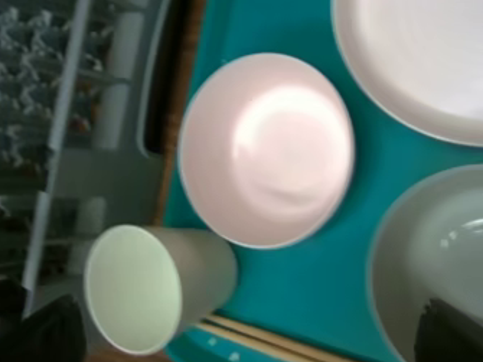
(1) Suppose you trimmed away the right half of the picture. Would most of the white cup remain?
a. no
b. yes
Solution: b
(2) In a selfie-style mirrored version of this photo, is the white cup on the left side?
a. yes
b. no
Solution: b
